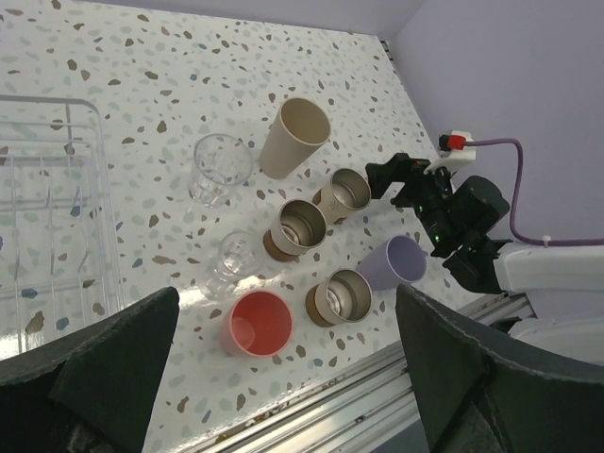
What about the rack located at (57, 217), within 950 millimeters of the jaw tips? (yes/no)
yes
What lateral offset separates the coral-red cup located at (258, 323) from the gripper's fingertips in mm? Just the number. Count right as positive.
-59
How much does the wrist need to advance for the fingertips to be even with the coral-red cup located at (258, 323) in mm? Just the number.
161
